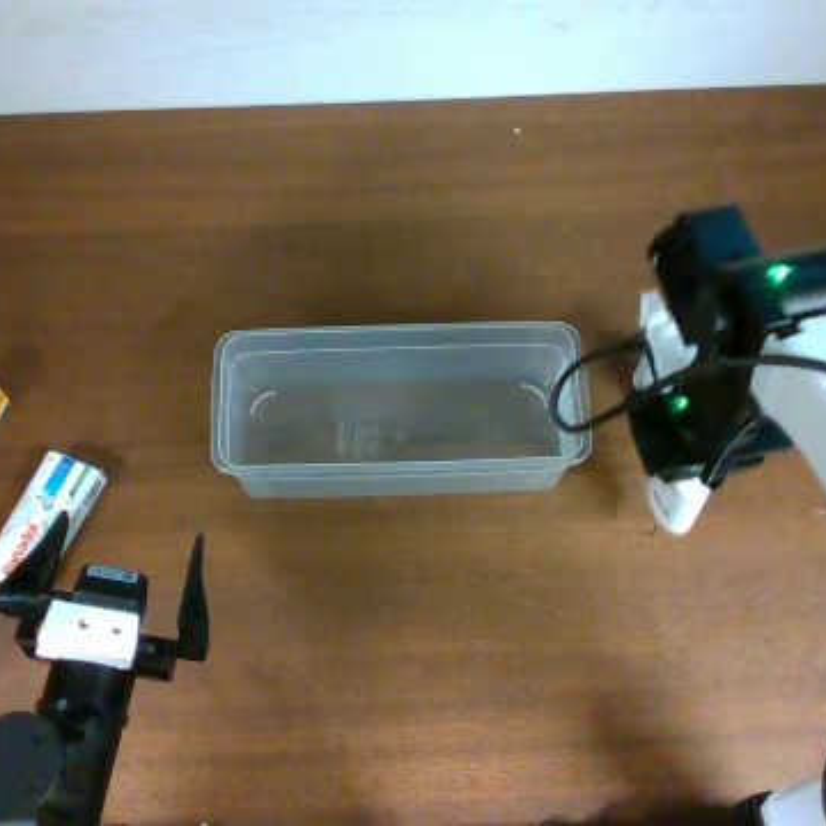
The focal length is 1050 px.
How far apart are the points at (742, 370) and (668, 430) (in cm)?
15.1
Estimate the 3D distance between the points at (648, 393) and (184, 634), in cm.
36.3
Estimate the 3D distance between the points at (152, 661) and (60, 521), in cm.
12.8
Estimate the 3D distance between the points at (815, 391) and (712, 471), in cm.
21.1
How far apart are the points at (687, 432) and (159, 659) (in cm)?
38.3
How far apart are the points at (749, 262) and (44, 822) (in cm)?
50.1
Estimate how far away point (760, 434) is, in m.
0.723
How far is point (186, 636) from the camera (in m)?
0.723
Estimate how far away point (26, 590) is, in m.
0.698
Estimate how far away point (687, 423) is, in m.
0.695
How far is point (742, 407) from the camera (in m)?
0.640
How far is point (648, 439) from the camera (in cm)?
72.3
